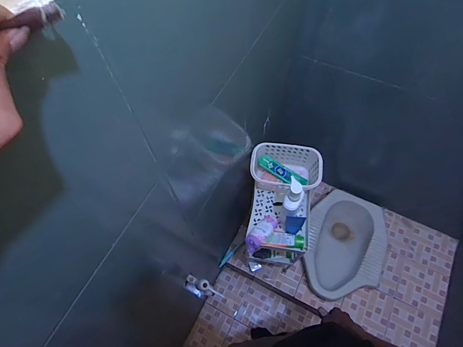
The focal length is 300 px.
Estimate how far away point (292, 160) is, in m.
0.987
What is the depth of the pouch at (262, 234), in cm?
99.0
